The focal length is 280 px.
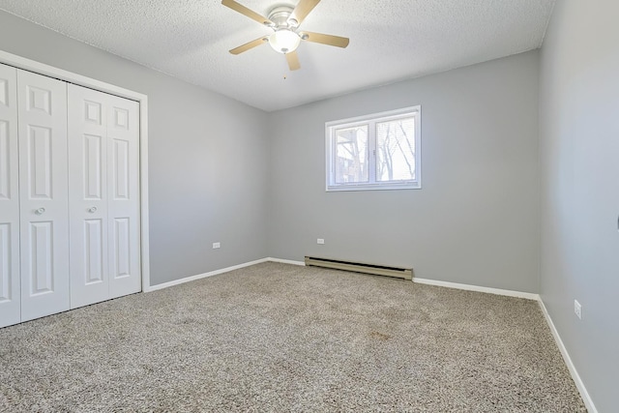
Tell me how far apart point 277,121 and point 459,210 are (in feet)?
10.7

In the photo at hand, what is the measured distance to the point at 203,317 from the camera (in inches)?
98.6

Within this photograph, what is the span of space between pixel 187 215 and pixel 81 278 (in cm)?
129

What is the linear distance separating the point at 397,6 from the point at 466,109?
160 centimetres

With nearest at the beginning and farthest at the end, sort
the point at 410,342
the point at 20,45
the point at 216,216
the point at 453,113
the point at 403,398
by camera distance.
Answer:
the point at 403,398 < the point at 410,342 < the point at 20,45 < the point at 453,113 < the point at 216,216

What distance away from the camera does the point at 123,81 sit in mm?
3074

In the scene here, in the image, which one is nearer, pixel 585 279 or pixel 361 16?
pixel 585 279

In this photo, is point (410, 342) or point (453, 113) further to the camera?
point (453, 113)

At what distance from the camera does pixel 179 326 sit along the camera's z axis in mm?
2324

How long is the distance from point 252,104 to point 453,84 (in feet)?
9.77

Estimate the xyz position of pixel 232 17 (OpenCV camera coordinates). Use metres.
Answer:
(-0.66, -1.62, 2.39)

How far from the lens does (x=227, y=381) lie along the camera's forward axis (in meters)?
1.59

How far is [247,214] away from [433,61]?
133 inches

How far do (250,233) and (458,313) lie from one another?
3239mm

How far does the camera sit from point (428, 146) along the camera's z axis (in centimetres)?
352

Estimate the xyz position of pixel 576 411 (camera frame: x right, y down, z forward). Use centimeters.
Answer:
(129, 99, 134)

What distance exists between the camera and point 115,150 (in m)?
3.04

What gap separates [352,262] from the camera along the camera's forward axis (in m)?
4.12

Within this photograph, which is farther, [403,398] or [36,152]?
[36,152]

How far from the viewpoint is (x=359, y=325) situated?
2324 mm

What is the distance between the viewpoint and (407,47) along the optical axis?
9.46ft

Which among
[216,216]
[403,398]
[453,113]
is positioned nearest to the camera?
[403,398]

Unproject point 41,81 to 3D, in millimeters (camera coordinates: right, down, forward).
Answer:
(-2434, -1132, 2521)
